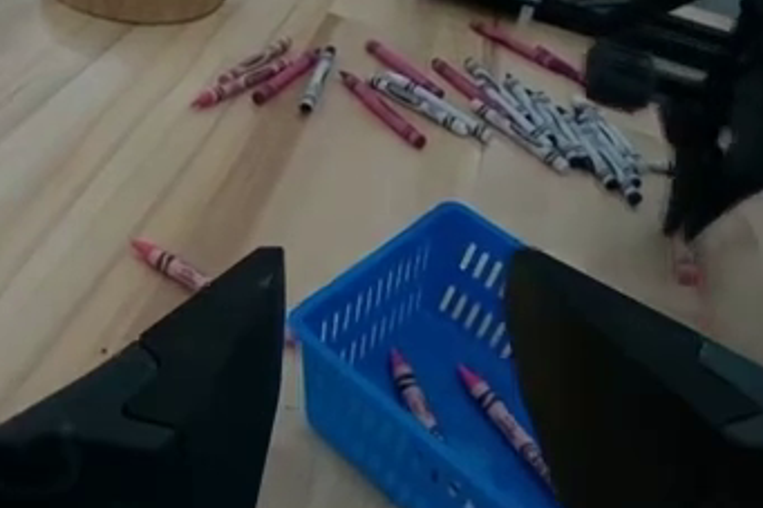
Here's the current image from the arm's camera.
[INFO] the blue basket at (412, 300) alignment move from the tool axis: Right by 2.2 cm, down by 11.6 cm.
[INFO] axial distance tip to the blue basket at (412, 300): 18.9 cm.
